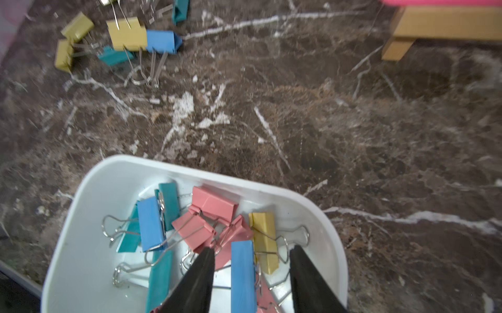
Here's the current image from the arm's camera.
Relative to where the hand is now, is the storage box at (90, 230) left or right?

Left!

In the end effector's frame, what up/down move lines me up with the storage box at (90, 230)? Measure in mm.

Shift 57 millimetres down.

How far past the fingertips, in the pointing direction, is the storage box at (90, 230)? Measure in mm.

66 millimetres or so.

